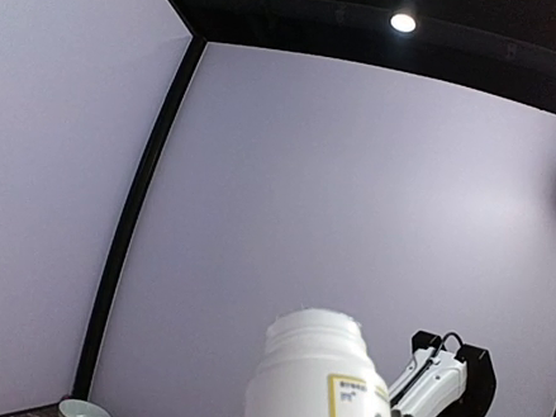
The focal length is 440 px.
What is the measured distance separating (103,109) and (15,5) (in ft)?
1.017

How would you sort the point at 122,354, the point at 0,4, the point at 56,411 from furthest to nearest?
the point at 122,354
the point at 56,411
the point at 0,4

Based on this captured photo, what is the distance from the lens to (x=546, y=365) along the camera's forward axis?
68.7 centimetres

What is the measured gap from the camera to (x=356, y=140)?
0.887 metres

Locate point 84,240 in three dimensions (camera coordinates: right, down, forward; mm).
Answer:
(-419, 68, 876)

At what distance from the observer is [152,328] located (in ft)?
3.038

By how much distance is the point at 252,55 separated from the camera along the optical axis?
1004 mm

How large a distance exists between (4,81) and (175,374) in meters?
0.672

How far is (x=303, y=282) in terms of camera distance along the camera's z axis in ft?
2.807

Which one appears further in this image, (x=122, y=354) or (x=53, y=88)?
(x=122, y=354)

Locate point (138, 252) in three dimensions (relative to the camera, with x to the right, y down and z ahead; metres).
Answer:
(-0.325, 0.103, 0.976)

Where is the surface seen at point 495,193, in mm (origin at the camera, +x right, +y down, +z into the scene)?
(430, -30, 785)

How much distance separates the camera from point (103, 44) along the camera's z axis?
0.774m

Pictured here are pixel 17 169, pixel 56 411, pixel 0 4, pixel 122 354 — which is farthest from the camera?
pixel 122 354

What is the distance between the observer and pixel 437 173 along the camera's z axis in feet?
2.711

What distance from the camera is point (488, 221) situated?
77.9 cm

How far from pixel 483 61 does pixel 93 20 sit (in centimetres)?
264.6

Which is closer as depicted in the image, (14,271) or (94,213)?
(14,271)

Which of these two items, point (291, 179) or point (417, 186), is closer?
point (417, 186)

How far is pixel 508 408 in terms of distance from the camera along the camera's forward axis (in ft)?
2.264

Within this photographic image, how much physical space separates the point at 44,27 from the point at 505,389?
1.061 metres

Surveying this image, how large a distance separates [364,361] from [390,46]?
3140 millimetres

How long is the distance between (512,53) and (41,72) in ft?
8.218
